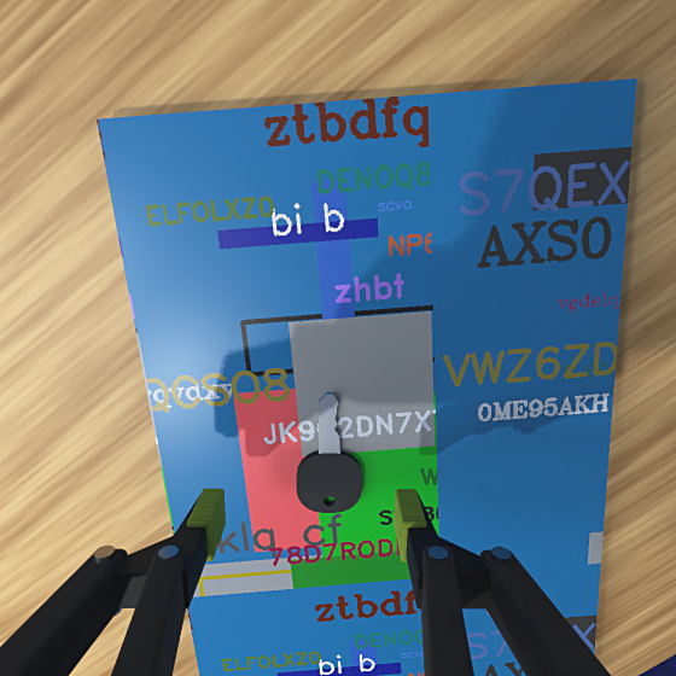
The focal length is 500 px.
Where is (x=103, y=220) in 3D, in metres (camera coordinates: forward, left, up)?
(0.162, 0.077, 0.038)

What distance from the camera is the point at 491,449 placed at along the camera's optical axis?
176 mm

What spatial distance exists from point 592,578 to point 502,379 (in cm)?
9.2

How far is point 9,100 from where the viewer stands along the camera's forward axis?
0.152 meters

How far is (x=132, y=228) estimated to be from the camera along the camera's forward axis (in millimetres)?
153

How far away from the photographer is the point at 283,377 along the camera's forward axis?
0.167 meters

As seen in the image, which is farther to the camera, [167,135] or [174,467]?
[174,467]

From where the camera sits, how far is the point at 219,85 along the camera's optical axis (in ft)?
0.500

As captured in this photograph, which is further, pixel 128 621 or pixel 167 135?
pixel 128 621

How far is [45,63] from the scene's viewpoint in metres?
0.149

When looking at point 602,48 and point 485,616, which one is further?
point 485,616

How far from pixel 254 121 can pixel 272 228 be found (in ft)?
0.103

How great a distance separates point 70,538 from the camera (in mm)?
192

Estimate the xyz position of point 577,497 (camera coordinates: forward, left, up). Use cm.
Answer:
(18.2, -8.8, -5.9)

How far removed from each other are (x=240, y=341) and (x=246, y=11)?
100 millimetres

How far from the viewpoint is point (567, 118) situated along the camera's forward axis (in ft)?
0.487

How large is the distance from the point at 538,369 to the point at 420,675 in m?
0.135
